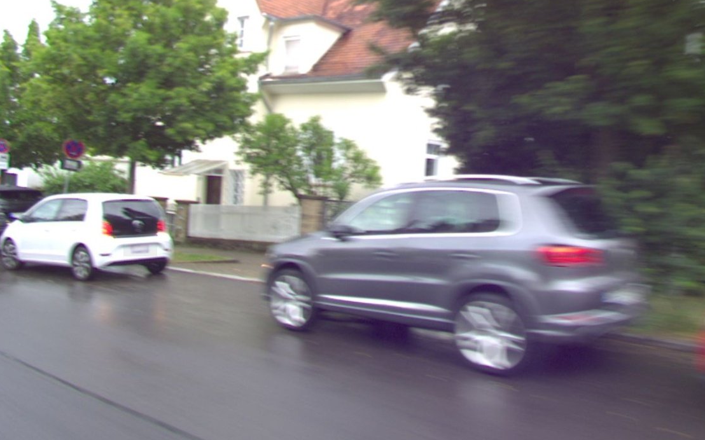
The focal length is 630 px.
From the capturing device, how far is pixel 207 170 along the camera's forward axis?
22607 millimetres

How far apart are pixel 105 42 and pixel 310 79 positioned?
6.92 metres

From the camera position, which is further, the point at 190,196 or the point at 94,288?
the point at 190,196

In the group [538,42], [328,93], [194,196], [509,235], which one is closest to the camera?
[509,235]

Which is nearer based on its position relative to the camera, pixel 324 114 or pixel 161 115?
pixel 161 115

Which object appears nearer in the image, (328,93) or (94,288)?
(94,288)

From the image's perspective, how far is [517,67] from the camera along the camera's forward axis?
753cm

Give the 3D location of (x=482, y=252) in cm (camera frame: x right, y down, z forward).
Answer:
(111, 26, 534)

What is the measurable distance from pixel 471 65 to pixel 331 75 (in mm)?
11522

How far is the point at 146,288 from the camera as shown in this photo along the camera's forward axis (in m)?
11.5

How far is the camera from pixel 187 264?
14.8m

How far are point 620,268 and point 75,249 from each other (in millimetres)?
9525

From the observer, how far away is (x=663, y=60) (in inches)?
255

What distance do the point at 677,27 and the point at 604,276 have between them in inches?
109

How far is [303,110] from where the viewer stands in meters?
20.8

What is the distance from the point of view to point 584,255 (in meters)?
4.92

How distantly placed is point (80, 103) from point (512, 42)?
35.6ft

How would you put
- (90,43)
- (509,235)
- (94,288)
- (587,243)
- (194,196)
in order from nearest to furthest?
(587,243)
(509,235)
(94,288)
(90,43)
(194,196)

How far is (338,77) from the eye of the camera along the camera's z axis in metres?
19.2

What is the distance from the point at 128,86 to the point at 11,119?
666cm

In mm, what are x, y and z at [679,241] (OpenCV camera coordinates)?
(3732, 243, 6978)

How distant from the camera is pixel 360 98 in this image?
1925 cm

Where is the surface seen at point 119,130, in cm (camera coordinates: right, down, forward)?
(-531, -203, 1496)
